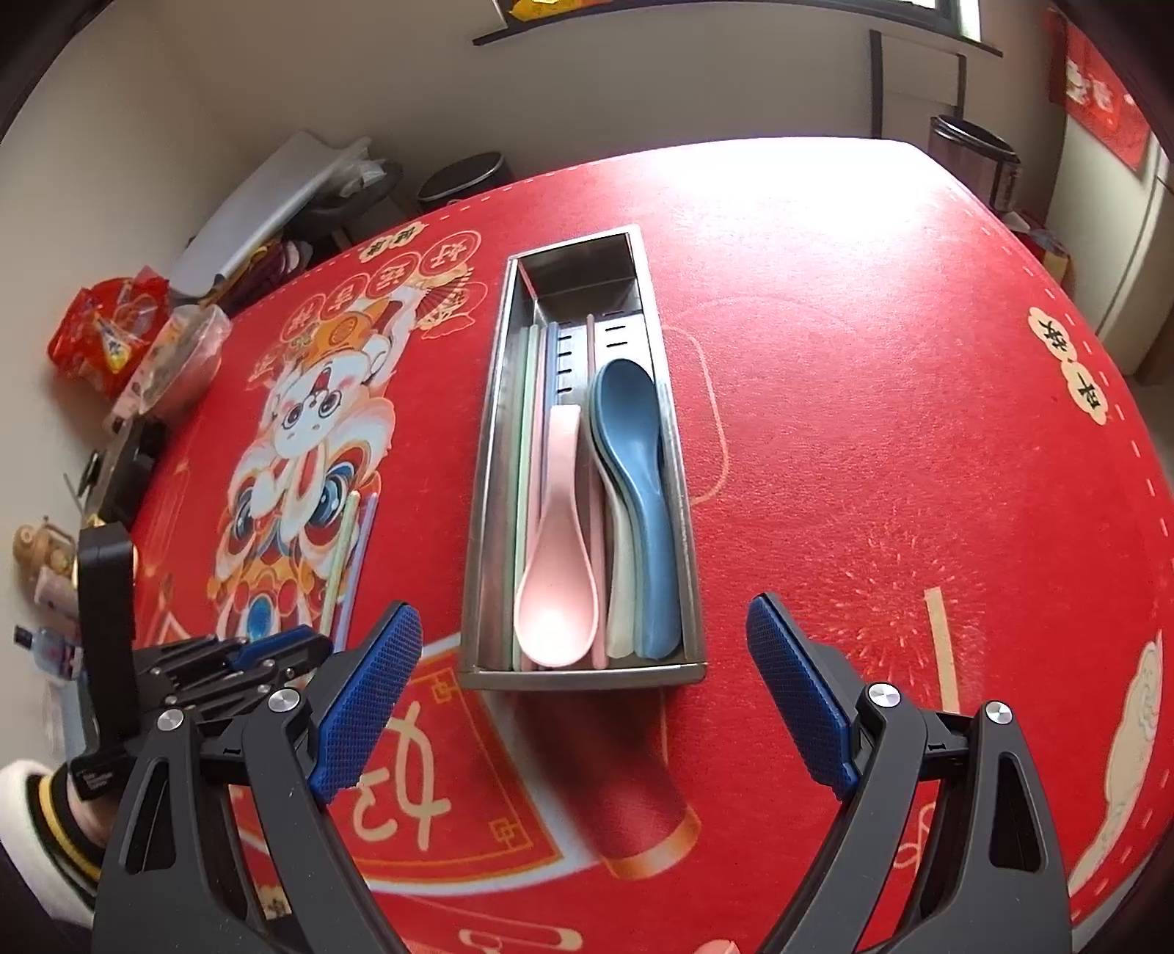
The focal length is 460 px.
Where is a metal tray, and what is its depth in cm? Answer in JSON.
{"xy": [564, 282], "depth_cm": 31.6}
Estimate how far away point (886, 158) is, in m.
0.330
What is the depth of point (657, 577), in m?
0.178
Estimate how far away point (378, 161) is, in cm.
81.6
